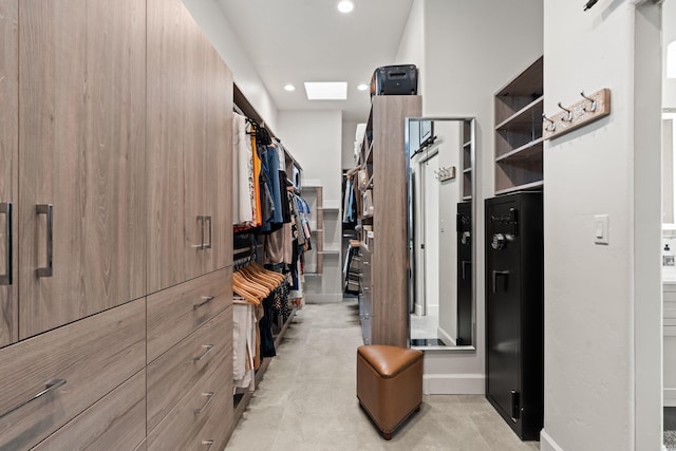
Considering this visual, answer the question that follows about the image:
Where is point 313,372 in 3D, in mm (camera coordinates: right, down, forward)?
(-206, 1221, 2844)

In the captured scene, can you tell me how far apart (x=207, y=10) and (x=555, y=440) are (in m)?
3.63

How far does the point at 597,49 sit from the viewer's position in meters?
1.39

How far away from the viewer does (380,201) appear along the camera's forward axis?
2.54 meters

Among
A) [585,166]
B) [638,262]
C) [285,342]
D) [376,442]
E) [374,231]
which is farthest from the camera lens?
[285,342]

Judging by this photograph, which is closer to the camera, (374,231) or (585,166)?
(585,166)

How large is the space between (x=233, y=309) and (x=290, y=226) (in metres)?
1.39

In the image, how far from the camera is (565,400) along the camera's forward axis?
1583 mm

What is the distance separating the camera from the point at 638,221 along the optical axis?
4.01 ft

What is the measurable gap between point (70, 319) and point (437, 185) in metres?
2.34

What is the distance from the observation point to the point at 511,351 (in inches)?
80.4

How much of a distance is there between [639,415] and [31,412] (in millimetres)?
1791

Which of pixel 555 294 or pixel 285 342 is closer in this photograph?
pixel 555 294

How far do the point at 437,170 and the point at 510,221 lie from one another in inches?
28.7

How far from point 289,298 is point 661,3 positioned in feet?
11.8

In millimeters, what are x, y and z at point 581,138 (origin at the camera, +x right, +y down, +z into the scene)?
(1061, -377, 1489)

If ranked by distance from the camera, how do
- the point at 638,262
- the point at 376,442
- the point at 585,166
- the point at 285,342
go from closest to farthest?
the point at 638,262
the point at 585,166
the point at 376,442
the point at 285,342

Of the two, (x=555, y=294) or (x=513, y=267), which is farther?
(x=513, y=267)

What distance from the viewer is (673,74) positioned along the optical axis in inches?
86.4

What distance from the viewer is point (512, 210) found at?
2.00 m

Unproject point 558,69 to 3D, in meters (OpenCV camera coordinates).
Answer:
(1.07, -0.76, 1.65)

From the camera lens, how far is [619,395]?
127 centimetres

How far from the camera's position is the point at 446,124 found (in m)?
2.54
